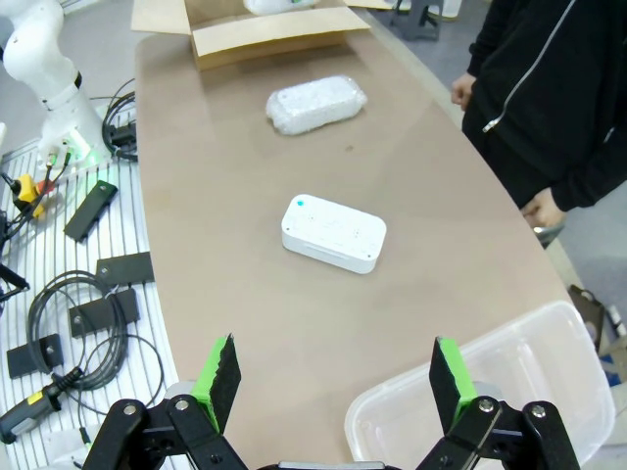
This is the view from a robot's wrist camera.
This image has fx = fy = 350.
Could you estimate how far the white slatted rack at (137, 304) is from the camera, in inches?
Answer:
About 23.4 inches from the camera.
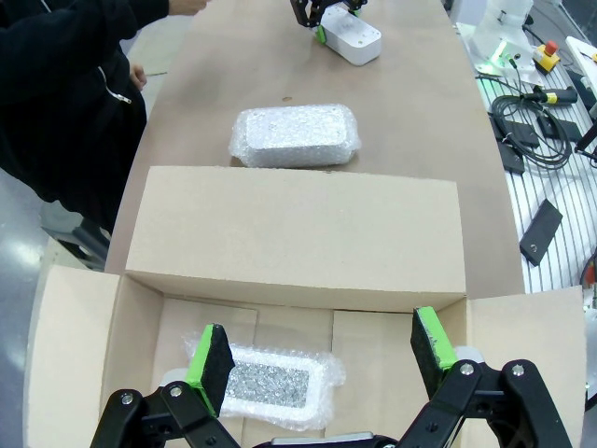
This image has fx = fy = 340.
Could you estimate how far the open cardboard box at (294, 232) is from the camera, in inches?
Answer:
About 12.6 inches from the camera.
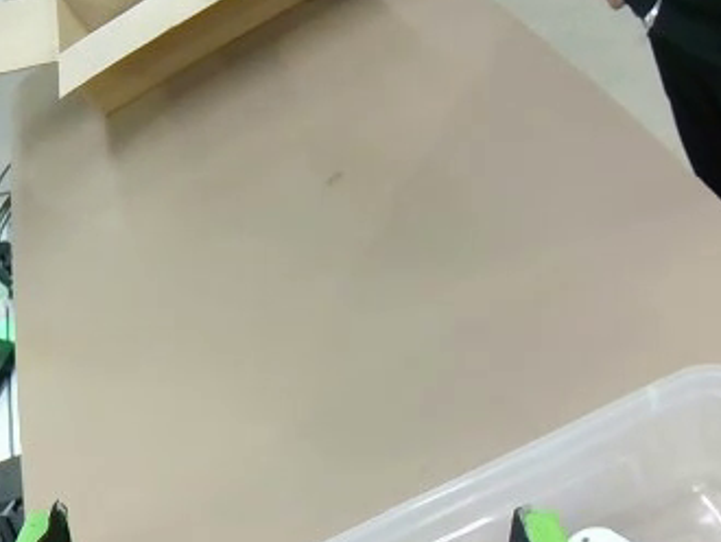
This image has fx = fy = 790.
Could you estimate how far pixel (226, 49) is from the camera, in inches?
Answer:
About 36.4 inches from the camera.
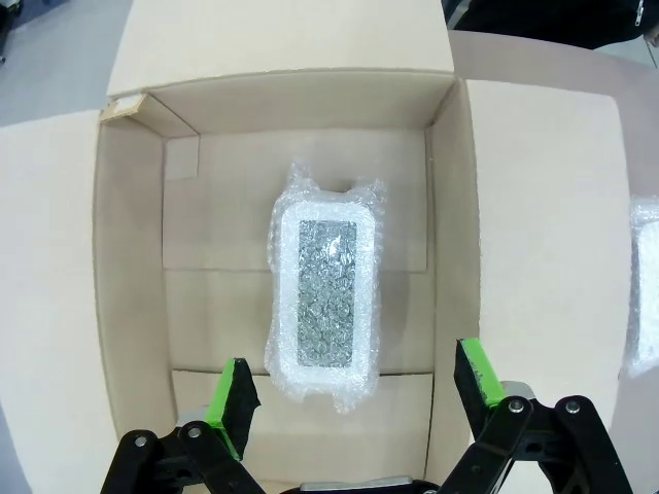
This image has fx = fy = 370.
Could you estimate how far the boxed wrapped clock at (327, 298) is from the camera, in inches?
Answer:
About 10.5 inches from the camera.
